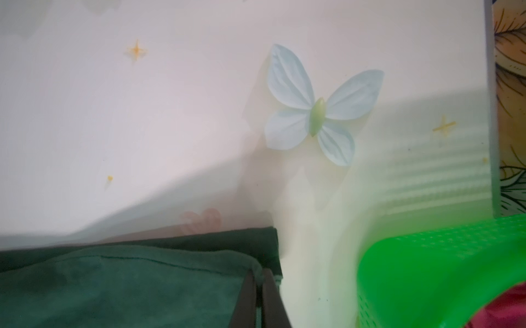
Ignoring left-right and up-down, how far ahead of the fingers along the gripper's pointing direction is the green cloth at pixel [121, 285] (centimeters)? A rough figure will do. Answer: Approx. 4 centimeters.
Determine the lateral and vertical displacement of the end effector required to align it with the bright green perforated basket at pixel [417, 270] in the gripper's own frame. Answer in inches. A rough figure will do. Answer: Shift 4 inches to the right and 1 inch down.
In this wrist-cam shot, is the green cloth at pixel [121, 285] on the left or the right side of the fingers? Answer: Going by the photo, left.
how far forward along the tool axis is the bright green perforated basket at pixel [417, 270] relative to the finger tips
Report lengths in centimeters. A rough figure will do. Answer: 2 centimeters in the pointing direction.
